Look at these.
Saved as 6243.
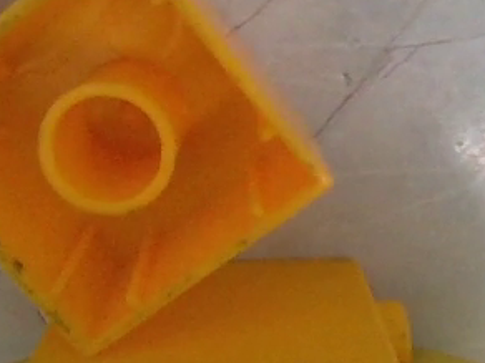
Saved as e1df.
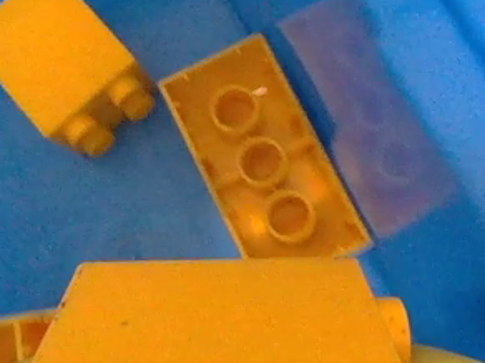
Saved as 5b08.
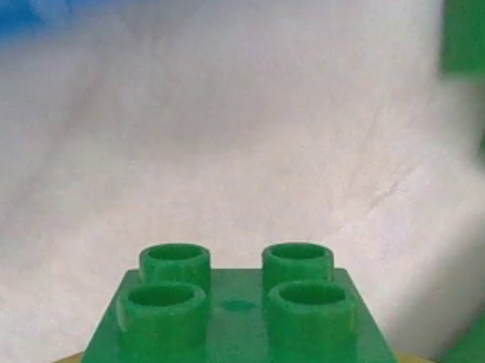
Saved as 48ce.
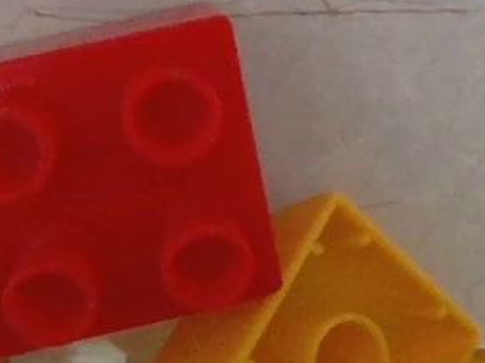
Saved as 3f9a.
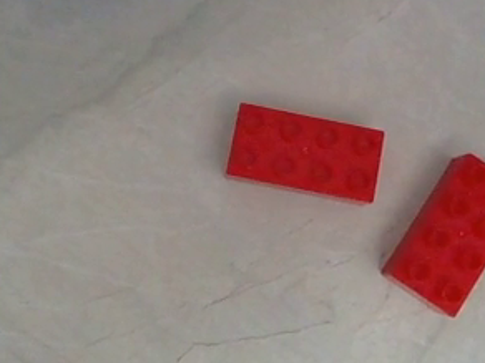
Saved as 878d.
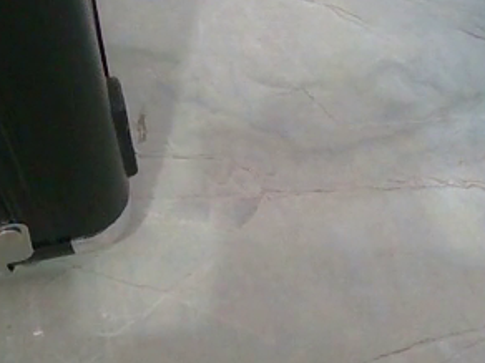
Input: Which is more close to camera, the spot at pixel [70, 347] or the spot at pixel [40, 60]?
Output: spot at pixel [40, 60]
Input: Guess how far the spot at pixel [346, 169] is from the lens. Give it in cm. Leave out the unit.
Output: 18.5
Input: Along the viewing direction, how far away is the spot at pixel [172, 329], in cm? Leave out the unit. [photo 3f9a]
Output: 28.7
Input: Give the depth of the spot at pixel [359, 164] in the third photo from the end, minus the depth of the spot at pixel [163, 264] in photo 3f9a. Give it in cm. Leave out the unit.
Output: -19.9
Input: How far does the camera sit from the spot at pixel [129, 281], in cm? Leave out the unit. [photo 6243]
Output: 7.4
